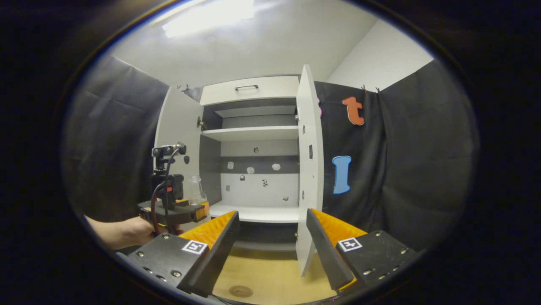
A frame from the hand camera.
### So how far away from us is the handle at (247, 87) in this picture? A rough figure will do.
approx. 57 cm

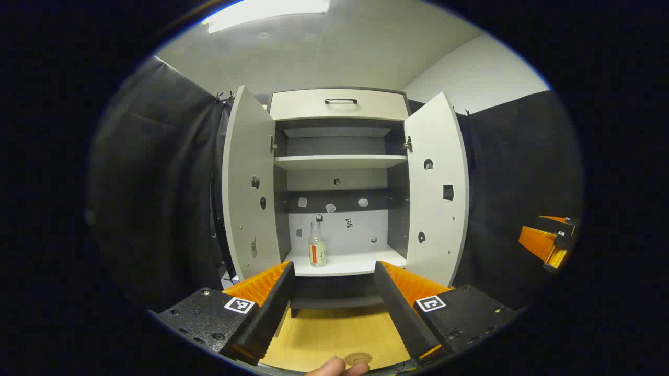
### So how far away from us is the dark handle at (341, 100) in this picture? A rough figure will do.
approx. 50 cm

